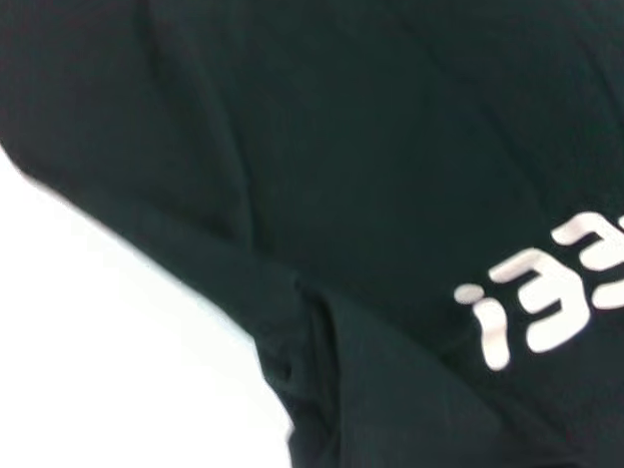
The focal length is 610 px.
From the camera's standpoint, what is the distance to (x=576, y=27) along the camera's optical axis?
38.2 centimetres

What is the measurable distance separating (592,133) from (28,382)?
317mm

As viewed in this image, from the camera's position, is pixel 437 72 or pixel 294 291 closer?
pixel 294 291

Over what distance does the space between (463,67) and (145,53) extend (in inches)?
7.27

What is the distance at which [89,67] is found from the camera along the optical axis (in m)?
0.345

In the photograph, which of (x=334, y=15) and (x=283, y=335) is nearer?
(x=283, y=335)

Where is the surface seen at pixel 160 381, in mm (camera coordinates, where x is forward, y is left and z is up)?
(271, 67, -66)

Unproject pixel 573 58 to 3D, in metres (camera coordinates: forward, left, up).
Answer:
(0.372, -0.156, 0.105)

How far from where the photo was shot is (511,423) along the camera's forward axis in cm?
27.4

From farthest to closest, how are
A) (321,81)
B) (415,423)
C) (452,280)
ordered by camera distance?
(321,81)
(452,280)
(415,423)

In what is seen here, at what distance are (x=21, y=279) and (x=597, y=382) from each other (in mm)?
275

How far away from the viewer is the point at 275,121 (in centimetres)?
33.9

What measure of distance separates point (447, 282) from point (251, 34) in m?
0.186

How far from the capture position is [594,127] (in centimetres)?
35.1

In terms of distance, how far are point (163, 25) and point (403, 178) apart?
168 mm

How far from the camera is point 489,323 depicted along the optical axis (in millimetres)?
293

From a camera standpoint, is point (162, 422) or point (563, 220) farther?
point (563, 220)

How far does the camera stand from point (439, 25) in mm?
376

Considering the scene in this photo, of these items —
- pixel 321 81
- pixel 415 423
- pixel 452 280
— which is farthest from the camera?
pixel 321 81

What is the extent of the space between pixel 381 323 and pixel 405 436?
0.050 metres

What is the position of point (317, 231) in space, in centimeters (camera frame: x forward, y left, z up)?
(31.1, -0.3, 0.1)

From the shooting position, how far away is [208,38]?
360mm

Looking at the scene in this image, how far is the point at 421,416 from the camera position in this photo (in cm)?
26.1
